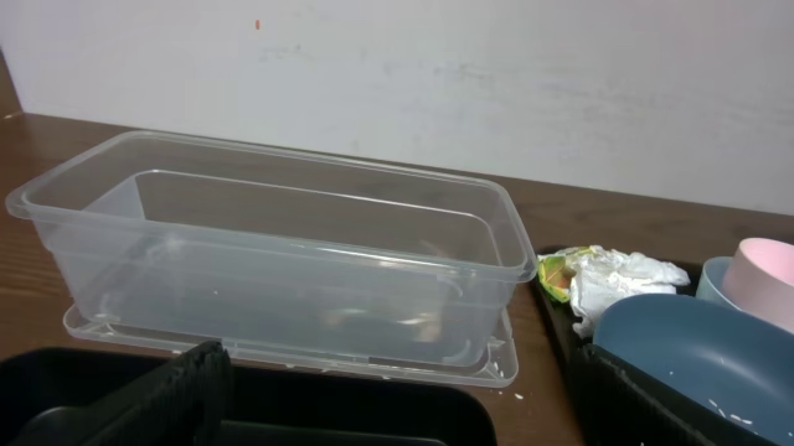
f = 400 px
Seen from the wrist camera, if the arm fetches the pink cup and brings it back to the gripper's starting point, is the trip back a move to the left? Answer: yes
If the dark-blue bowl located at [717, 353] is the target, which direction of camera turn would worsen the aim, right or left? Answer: left
